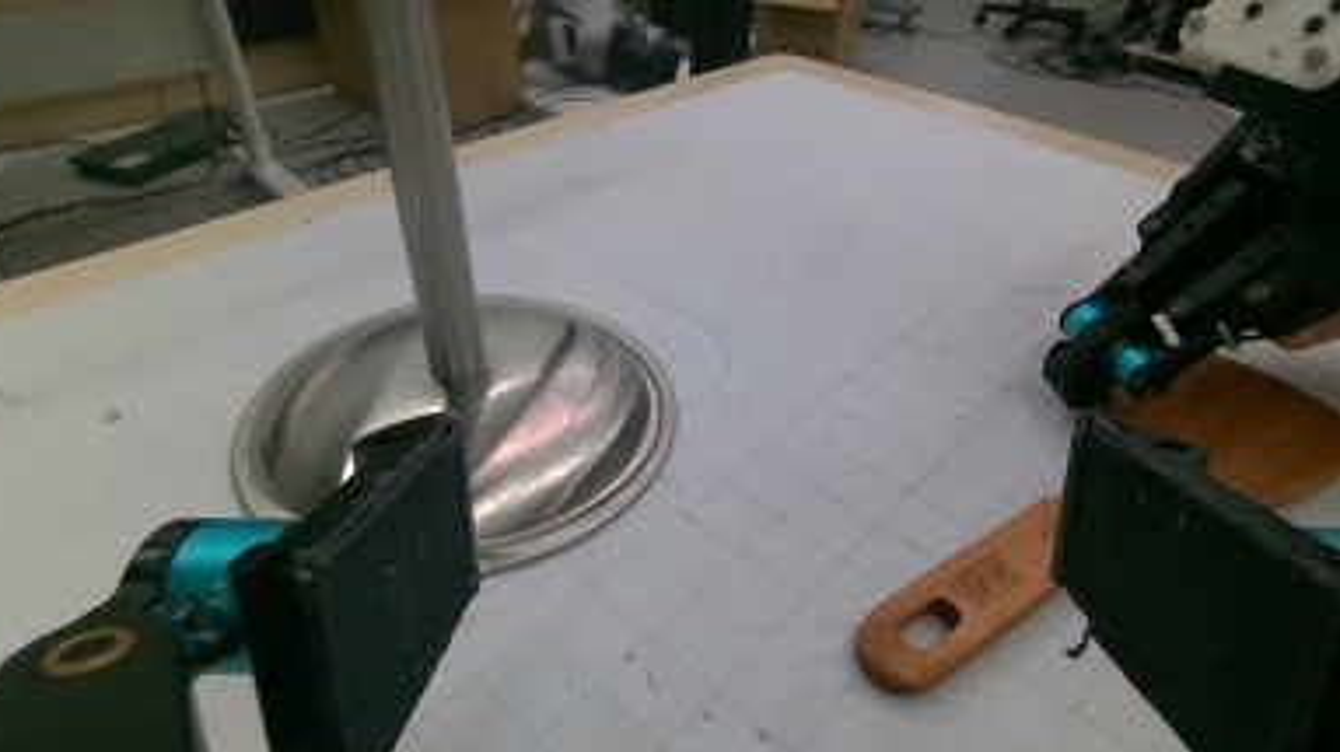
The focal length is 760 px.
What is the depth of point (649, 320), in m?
0.319
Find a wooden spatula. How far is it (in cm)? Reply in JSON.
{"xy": [1278, 442], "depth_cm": 27.3}
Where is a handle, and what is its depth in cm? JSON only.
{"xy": [981, 592], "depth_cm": 20.8}
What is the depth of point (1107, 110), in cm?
244.1
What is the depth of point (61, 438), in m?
0.249
